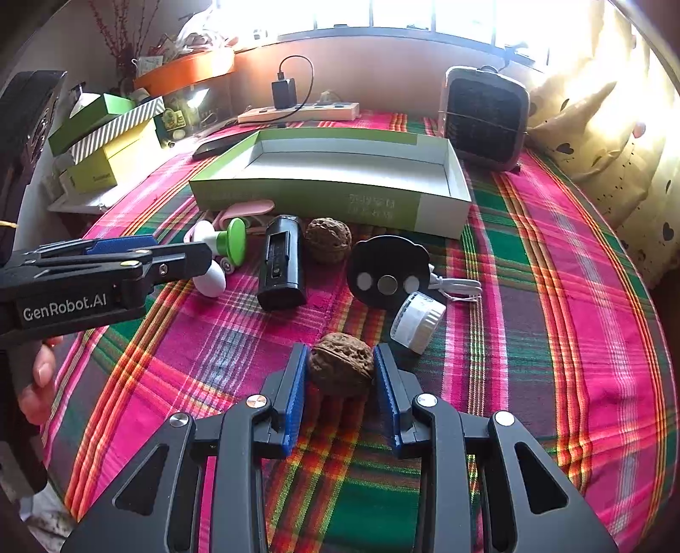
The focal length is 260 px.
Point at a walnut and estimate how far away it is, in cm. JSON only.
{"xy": [340, 369], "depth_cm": 10.3}
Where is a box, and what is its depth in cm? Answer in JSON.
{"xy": [298, 197], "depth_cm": 18.9}
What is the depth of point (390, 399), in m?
0.08
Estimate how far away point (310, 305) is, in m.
0.15
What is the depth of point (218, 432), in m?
0.06
